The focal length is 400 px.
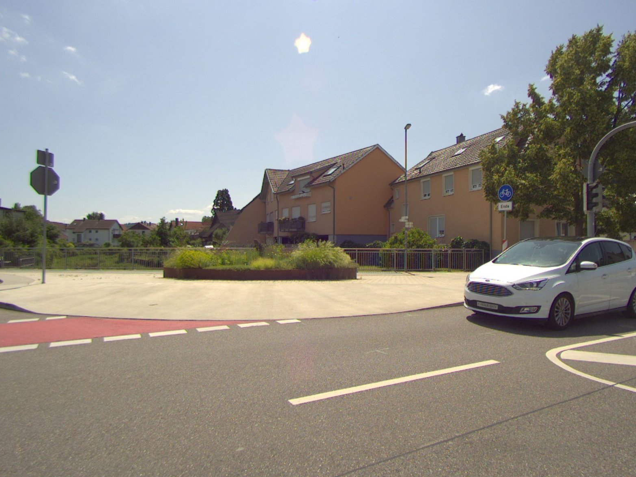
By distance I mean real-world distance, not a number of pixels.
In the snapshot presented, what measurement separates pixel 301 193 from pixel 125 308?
3091 centimetres

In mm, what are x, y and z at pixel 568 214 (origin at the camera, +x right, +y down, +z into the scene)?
(11488, -1042, 18452)

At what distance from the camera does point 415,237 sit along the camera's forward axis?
2487 centimetres

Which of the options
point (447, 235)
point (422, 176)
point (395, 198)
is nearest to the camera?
point (447, 235)

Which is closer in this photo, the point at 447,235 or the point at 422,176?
the point at 447,235

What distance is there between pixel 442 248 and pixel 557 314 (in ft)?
55.8

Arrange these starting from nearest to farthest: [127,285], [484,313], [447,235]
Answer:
[484,313], [127,285], [447,235]

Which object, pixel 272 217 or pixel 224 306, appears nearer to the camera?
pixel 224 306

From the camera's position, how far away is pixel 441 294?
989 centimetres

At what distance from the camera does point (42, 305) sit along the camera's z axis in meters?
8.30

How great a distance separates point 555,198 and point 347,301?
1407 centimetres

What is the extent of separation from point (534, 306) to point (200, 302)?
6638 mm

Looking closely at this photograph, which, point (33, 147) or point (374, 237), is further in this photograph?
point (374, 237)

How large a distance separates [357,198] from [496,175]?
18.0 metres

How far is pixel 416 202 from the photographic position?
31771mm

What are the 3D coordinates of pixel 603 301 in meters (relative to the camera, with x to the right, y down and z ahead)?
(5.50, 1.16, 7.74)

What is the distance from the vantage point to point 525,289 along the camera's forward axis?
23.5 feet

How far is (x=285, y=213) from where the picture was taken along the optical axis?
41642mm

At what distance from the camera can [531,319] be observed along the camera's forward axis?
24.5 feet

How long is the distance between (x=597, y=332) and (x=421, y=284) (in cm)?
526

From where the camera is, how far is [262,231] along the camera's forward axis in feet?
169

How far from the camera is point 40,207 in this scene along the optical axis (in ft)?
42.4

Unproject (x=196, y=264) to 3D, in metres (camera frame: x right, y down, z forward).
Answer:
(-4.13, 0.86, 13.60)
